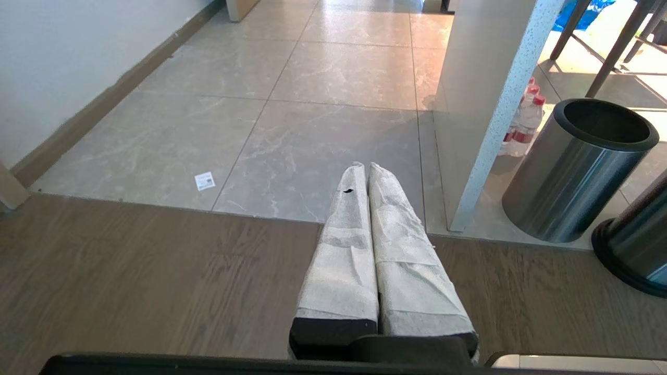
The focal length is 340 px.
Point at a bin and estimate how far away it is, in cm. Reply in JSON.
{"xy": [594, 142], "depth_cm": 71.4}
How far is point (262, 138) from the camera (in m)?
1.216
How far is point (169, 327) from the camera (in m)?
0.741
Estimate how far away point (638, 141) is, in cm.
75.7
